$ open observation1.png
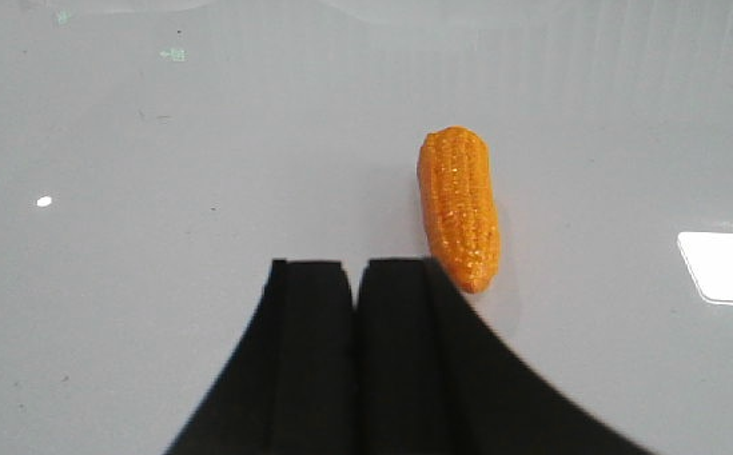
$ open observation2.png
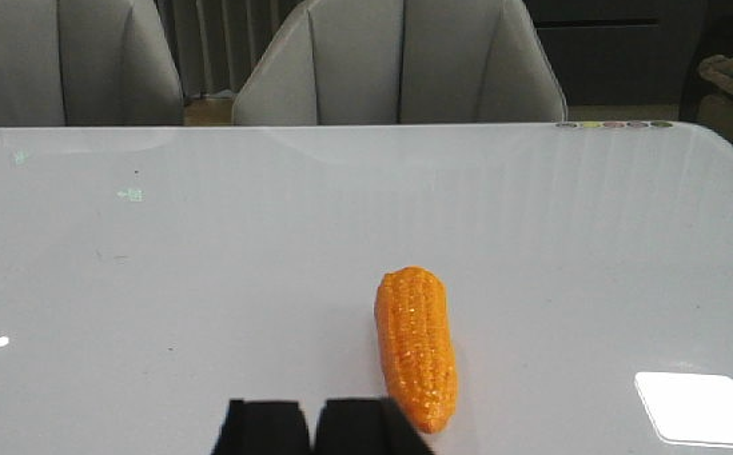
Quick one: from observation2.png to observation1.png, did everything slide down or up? up
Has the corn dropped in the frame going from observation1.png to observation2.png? yes
